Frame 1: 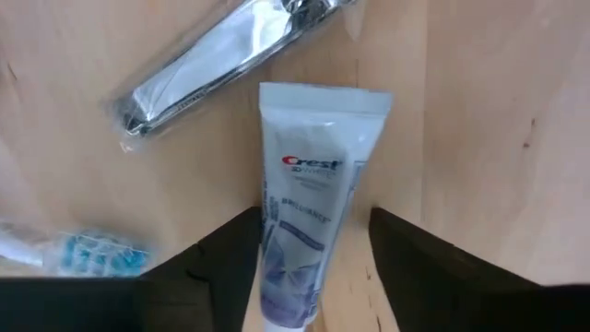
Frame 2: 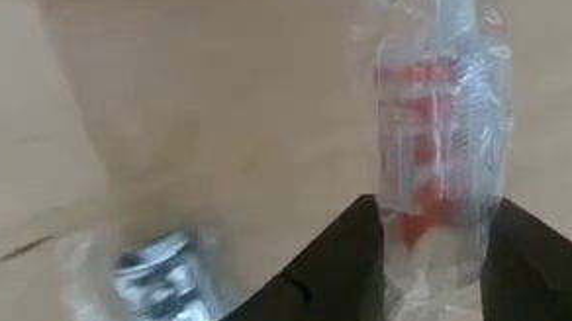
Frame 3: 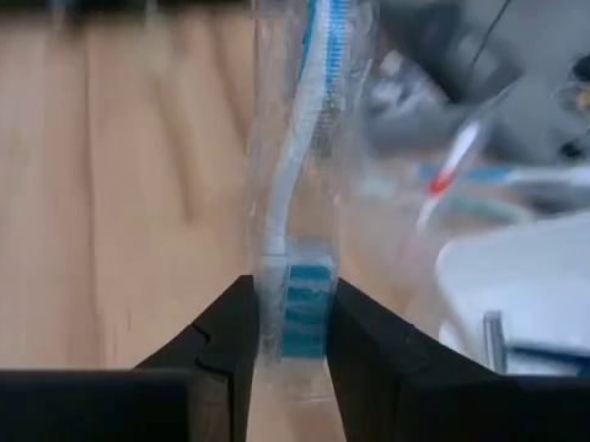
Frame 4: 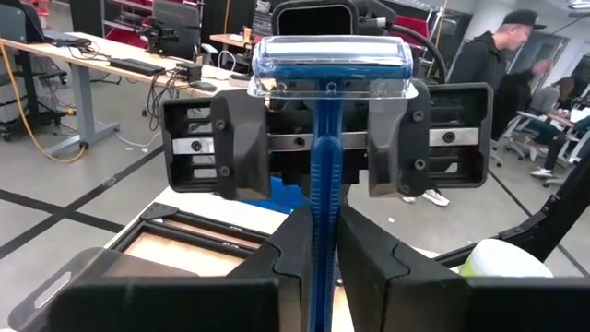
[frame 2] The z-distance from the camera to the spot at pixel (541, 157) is 14 cm.
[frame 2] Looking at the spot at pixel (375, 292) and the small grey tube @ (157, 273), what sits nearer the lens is the spot at pixel (375, 292).
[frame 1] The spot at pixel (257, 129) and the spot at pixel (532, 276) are 12 cm apart.
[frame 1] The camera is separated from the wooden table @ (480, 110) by 9 cm.
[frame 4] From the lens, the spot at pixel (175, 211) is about 66 cm away.
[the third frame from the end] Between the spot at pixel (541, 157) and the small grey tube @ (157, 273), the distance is 8 cm.
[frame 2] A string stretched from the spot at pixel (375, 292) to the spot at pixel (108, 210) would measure 7 cm.
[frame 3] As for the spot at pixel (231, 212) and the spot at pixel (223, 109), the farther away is the spot at pixel (223, 109).
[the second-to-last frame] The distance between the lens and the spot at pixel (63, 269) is 28 cm.
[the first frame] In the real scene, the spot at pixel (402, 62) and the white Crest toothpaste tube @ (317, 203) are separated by 5 cm, point to point.
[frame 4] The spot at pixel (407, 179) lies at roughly 15 cm from the camera.
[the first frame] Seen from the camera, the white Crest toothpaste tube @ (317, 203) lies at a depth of 8 cm.
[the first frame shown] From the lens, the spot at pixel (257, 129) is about 10 cm away.
